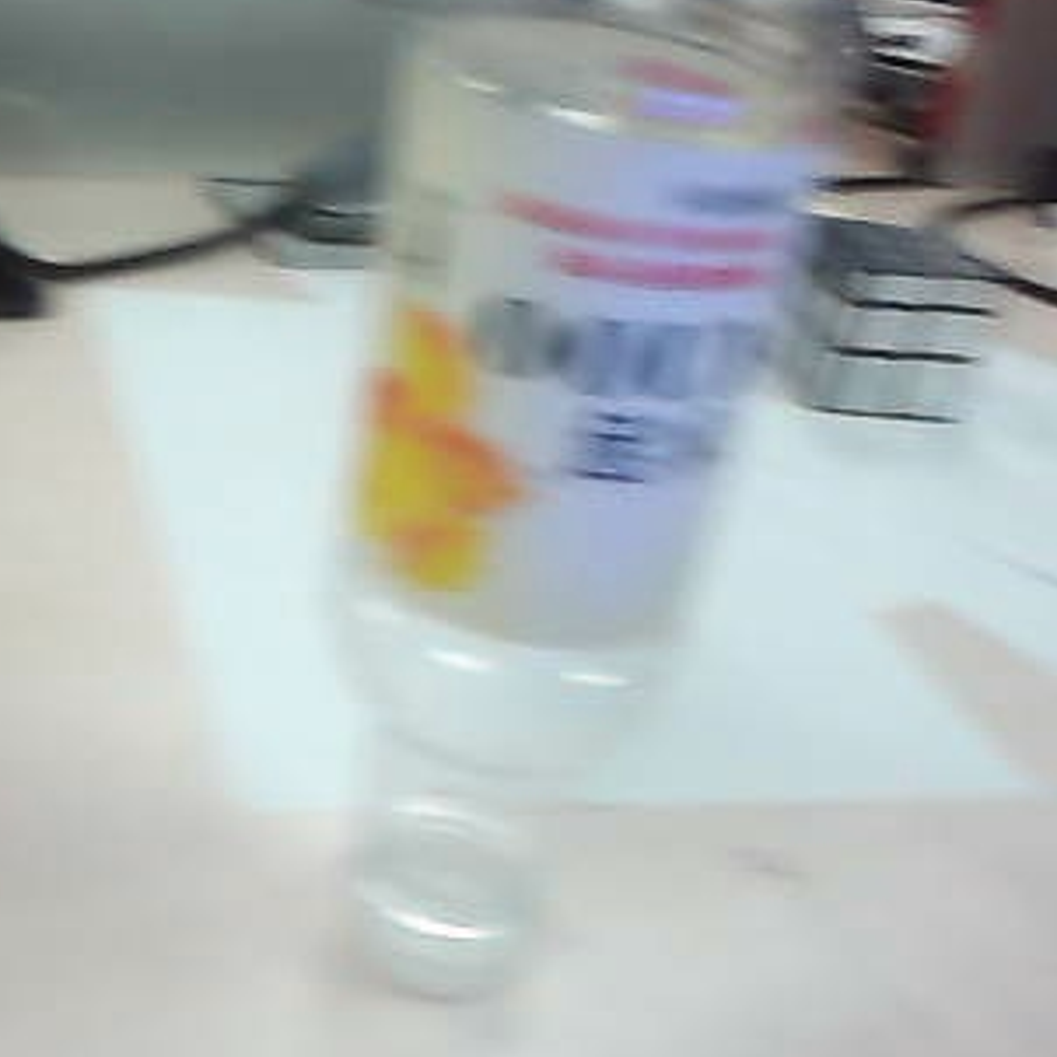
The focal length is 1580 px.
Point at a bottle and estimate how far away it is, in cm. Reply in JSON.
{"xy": [610, 106], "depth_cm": 21.7}
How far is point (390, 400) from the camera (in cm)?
25.5
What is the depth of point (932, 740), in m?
0.423
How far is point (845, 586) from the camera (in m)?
0.490
